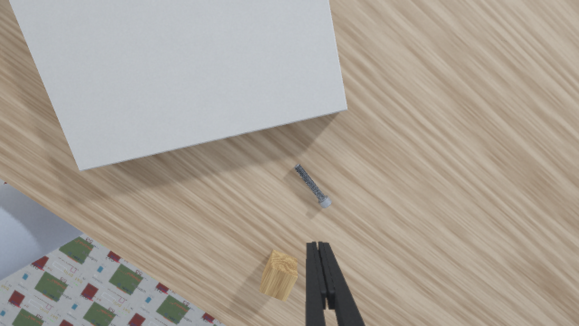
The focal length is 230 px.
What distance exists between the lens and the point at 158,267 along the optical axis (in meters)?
0.202

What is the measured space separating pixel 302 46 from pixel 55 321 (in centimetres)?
187.5

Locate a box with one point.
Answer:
(179, 70)

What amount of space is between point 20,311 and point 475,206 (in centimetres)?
200.2

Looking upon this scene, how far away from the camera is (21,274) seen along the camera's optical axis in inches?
46.07

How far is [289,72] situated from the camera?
146 mm

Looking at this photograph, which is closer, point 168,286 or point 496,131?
point 496,131

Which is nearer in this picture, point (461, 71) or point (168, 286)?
point (461, 71)

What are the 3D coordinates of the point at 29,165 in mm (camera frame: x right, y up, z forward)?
(-207, -2, 186)

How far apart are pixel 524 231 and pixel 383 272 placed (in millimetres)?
117

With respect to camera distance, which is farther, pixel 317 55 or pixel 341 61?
pixel 341 61

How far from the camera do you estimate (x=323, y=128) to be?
175 millimetres

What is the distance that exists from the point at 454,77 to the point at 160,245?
26.4cm

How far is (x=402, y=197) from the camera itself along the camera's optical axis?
0.606 feet

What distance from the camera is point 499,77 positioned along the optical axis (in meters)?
0.165

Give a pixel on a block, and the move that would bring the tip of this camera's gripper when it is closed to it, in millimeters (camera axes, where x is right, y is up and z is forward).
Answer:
[279,275], offset (-23, -37, 45)

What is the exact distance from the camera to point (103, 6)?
0.141 m

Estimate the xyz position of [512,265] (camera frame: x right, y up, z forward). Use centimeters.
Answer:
(18.6, -8.6, 19.4)

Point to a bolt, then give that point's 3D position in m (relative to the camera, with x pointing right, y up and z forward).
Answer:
(313, 187), at (0.018, -0.019, 0.177)

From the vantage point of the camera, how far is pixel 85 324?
1223mm
